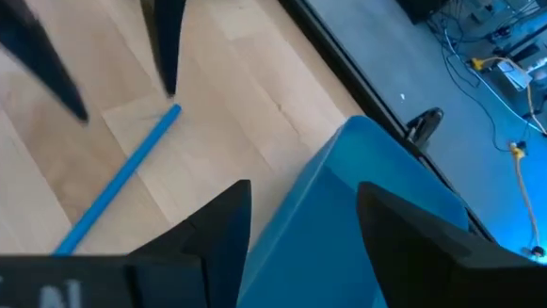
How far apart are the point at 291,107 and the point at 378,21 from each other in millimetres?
2232

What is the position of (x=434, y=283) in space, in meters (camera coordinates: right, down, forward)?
(0.034, 0.027, 0.064)

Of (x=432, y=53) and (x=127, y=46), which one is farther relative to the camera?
(x=432, y=53)

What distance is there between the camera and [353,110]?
1.098 feet

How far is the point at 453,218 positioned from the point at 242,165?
17.9 cm

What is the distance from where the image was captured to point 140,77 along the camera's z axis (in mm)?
236

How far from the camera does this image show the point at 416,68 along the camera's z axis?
6.960 ft

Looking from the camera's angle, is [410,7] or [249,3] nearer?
[249,3]

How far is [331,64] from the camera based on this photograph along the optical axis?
0.346m

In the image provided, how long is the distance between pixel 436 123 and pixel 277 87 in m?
0.177

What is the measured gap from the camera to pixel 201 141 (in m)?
0.237

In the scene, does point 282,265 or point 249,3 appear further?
point 249,3

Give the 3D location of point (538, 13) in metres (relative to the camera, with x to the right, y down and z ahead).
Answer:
(1.979, -1.049, 2.249)

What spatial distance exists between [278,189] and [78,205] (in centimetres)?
13.9

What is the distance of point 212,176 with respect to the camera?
0.749 feet

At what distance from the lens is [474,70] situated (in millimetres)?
2492

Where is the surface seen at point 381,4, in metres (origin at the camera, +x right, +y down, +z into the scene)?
(0.836, -1.156, 2.322)

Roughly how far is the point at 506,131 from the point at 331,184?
264.1 cm

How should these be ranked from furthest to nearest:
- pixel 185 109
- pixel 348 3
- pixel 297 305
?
1. pixel 348 3
2. pixel 185 109
3. pixel 297 305

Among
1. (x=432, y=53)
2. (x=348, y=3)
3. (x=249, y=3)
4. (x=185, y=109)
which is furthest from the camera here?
(x=432, y=53)

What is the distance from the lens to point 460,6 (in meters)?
2.393

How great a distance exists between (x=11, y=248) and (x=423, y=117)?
1.241ft

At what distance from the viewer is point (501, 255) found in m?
0.062
